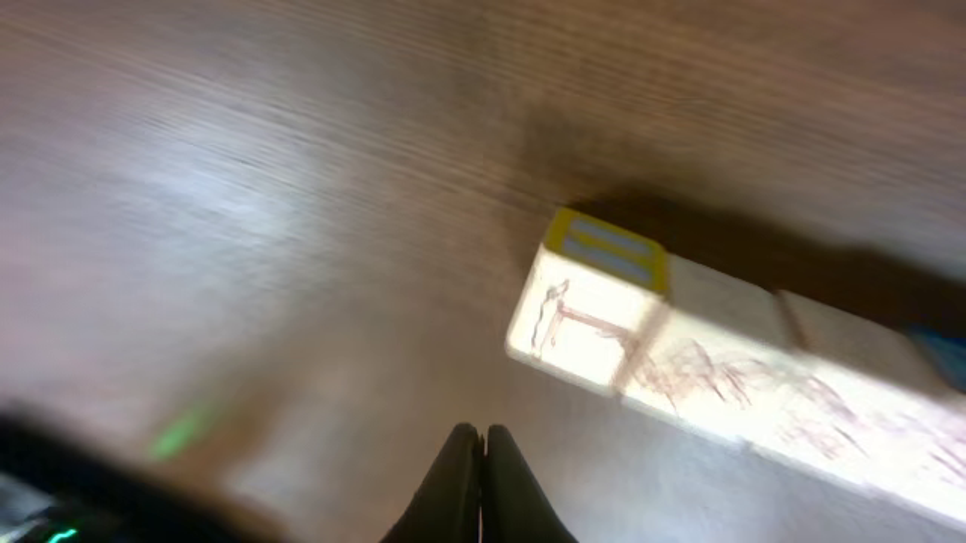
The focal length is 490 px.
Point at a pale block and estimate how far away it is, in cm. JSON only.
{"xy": [713, 370], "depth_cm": 10.7}
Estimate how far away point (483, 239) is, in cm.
14.8
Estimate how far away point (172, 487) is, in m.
0.275
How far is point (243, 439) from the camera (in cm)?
23.3
